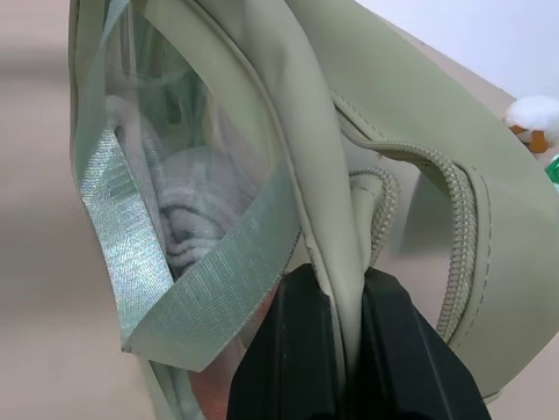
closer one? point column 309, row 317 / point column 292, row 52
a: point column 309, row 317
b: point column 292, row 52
a

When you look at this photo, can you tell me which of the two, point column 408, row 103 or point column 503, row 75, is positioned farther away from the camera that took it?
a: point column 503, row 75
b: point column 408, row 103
a

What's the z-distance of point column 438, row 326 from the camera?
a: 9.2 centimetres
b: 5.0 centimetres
a

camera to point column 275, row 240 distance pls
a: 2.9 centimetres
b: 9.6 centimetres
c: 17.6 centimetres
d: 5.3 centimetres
b

